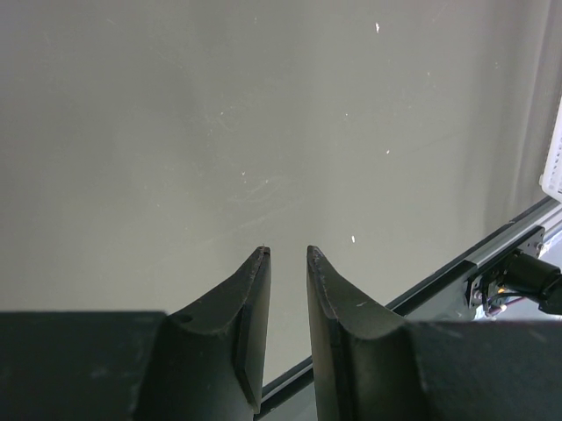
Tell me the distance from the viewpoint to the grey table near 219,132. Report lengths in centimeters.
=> 23.0 centimetres.
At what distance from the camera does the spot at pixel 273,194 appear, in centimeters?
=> 27.0 centimetres.
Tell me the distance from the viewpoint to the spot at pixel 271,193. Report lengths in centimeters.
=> 26.9 centimetres.
